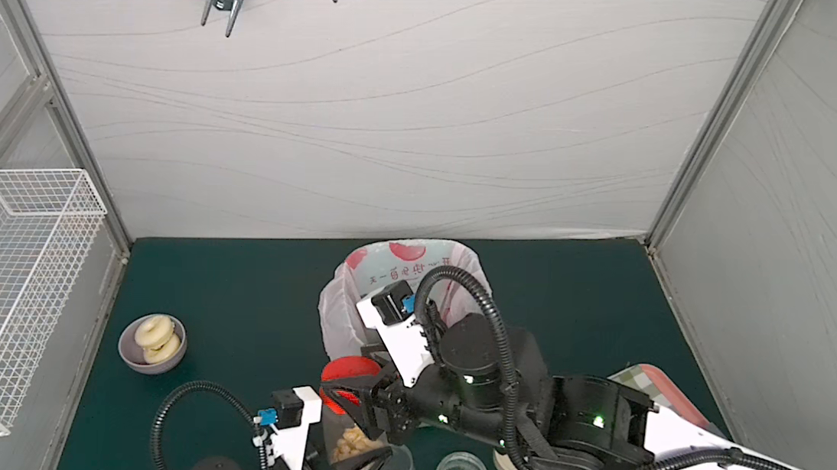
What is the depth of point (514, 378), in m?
0.409
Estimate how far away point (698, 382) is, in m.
1.024
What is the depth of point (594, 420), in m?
0.436
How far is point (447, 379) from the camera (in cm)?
42.9
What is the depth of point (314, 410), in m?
0.582
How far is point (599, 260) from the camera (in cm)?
122.7
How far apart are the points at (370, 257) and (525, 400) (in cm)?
48.0
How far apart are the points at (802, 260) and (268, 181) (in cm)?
93.6
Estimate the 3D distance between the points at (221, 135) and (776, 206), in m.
0.972
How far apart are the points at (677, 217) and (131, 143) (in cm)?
112.9
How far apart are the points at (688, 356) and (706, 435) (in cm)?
70.4
